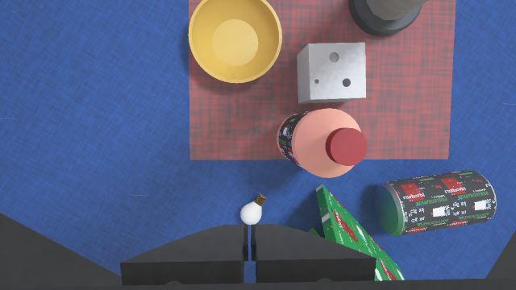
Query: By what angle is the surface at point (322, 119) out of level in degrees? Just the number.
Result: 58
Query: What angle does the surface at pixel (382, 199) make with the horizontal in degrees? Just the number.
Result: 90
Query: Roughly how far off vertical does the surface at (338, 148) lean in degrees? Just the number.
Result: 90
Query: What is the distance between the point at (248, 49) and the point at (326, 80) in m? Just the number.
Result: 0.108
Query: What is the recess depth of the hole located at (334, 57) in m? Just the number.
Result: 0.005
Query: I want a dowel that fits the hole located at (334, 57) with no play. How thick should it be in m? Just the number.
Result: 0.011
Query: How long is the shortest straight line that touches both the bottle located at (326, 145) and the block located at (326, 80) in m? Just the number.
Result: 0.012
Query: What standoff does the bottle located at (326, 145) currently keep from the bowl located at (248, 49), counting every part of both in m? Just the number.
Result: 0.060
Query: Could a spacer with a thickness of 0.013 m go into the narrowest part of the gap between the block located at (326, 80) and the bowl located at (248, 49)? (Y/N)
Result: Y.
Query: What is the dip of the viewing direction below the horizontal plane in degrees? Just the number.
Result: 83
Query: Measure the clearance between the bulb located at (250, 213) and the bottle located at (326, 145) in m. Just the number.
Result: 0.056
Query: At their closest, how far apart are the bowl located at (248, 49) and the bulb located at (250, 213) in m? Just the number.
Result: 0.137
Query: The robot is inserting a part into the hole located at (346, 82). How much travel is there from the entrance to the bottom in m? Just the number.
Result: 0.012
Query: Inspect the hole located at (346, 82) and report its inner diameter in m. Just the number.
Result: 0.010
